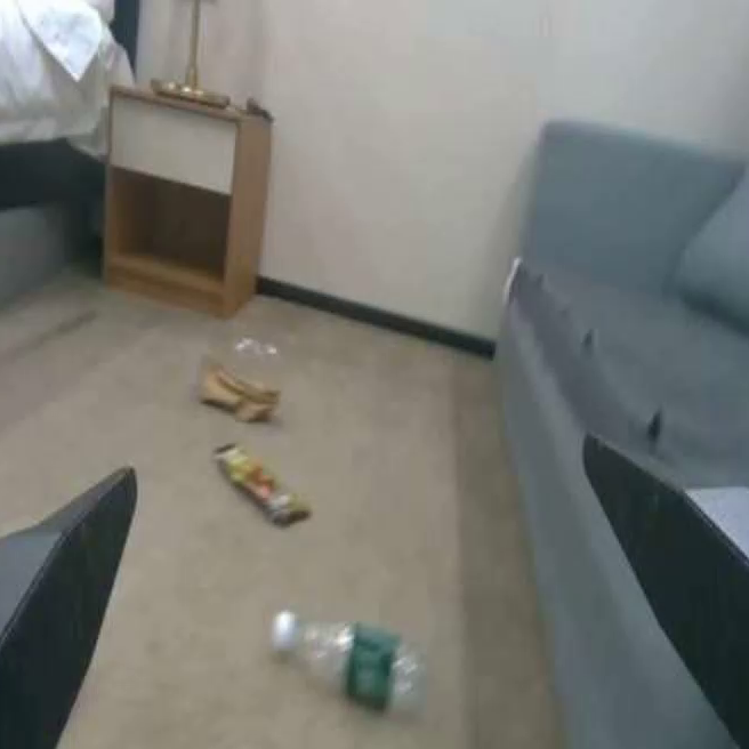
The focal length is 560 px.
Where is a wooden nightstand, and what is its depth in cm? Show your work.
Location: (209, 146)
Endpoints: (107, 195), (264, 209)
Size in pixels = sqrt((264 - 107)^2 + (209 - 195)^2) = 158 px
Actual size ≈ 47.3 cm
Depth = focal length * actual size / size in pixels = 560 * 47.3 / 158 = 167.6 cm
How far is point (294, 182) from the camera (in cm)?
185.2
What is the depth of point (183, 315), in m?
1.639
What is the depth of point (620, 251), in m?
1.514
